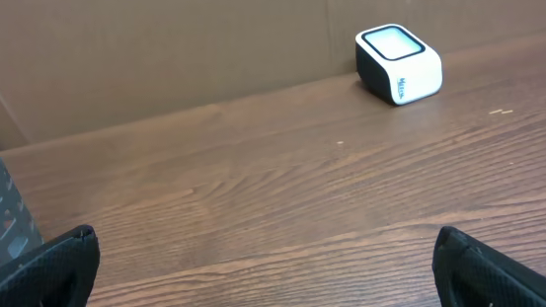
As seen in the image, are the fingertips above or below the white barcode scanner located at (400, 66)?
below
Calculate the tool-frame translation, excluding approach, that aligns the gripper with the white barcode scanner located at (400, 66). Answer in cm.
right: 19.6, down: 4.7
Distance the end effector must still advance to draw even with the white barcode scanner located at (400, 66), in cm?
37.9
